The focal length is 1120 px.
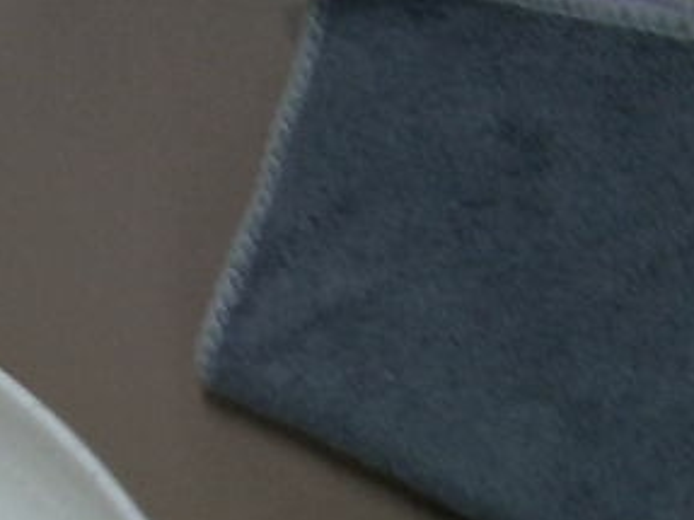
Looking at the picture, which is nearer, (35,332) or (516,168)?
(516,168)

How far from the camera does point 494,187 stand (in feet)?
0.89

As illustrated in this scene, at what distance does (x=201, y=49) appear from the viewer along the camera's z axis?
295 mm

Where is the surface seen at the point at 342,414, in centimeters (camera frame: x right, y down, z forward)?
(-0.1, 3.8, 27.4)

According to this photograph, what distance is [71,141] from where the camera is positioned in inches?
11.75

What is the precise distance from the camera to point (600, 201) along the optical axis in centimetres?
26.5

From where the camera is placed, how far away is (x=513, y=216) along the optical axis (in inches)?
10.63

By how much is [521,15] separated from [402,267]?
0.06 m

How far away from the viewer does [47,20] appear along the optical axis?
0.994 feet

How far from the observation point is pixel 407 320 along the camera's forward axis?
0.27 meters

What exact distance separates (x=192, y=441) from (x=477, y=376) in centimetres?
7.5

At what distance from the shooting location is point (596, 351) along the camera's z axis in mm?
262

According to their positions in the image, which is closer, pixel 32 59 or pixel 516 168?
pixel 516 168

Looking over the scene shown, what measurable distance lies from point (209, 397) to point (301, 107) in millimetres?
77

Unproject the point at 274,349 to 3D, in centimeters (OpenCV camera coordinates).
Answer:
(-1.8, 2.2, 27.8)

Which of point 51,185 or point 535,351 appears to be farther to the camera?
point 51,185

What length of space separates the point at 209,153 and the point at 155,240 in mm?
27

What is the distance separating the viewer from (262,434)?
282mm

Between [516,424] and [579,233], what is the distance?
46 millimetres

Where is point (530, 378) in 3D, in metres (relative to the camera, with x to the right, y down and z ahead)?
(0.042, 0.027, 0.264)

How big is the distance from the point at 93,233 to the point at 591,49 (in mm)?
131
